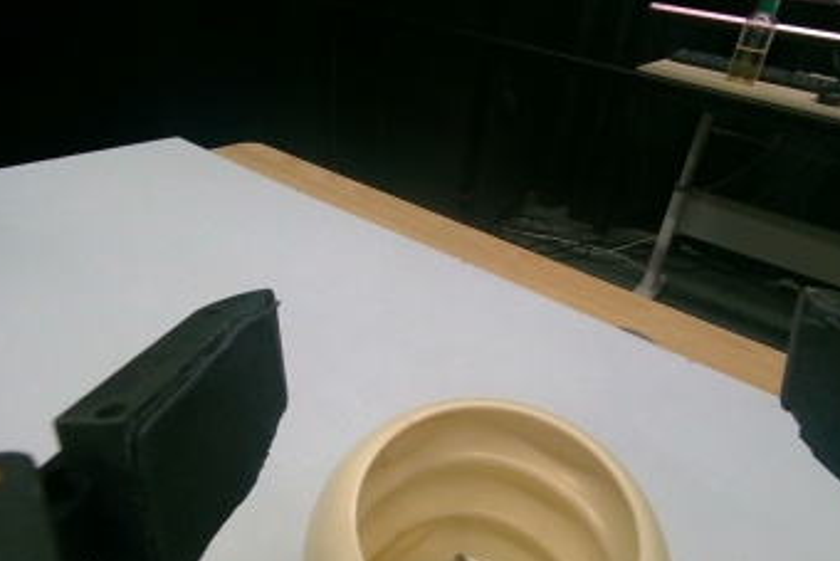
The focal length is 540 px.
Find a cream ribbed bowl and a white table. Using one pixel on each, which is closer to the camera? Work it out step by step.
Cream ribbed bowl: pixel (485, 502), depth ≈ 21.0 cm
White table: pixel (109, 238), depth ≈ 41.6 cm
Compare the depths: 21.0 < 41.6
Closer: cream ribbed bowl
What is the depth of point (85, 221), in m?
0.433
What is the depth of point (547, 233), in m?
2.129
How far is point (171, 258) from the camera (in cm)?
40.7
